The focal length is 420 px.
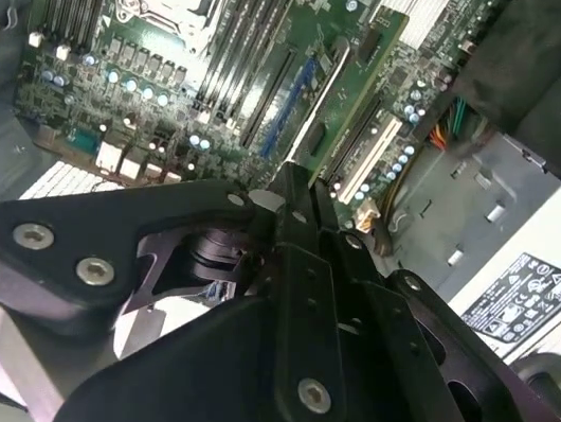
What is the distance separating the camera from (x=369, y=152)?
0.354m

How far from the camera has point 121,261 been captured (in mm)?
75

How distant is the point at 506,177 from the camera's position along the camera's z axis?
0.864 feet

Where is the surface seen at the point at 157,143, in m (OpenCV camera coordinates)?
(-0.105, -0.057, 0.356)

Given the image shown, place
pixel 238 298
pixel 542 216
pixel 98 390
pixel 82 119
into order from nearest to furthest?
1. pixel 98 390
2. pixel 238 298
3. pixel 542 216
4. pixel 82 119

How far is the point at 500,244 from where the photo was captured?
247mm

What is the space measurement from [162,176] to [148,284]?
282 mm

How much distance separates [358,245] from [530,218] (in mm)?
158

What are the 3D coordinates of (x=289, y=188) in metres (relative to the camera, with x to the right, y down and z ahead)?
(0.003, -0.008, 0.140)

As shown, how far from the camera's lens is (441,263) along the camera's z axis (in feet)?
0.944

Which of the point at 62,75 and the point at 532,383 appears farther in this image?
the point at 532,383

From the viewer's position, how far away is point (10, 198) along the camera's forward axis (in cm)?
27.1

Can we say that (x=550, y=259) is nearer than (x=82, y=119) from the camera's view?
Yes

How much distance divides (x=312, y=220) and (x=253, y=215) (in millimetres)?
21

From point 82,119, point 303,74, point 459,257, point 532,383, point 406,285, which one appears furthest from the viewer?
point 532,383

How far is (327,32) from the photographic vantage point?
0.318m

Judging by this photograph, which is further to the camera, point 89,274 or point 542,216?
point 542,216

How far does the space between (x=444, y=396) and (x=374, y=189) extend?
0.319 metres

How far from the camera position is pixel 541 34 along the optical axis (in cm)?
24.8

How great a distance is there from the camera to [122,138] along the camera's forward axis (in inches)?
13.78

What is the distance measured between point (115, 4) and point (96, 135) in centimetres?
10.7

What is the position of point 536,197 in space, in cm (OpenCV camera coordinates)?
(14.3, -0.7, 23.6)

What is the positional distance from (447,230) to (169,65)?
242 millimetres
